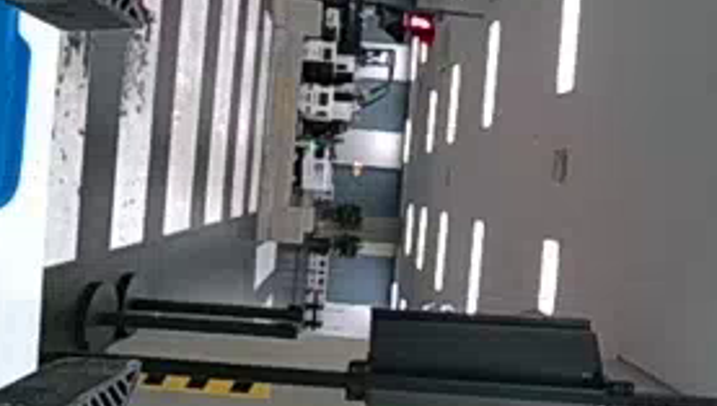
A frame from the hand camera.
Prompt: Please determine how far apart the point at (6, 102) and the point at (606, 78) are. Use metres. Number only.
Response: 3.84

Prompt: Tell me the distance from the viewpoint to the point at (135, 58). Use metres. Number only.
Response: 2.59

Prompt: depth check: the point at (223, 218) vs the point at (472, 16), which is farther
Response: point at (472, 16)

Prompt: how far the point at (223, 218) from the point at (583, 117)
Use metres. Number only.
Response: 2.87

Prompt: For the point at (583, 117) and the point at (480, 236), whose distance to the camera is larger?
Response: point at (480, 236)

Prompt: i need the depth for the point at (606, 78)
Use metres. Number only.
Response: 3.65

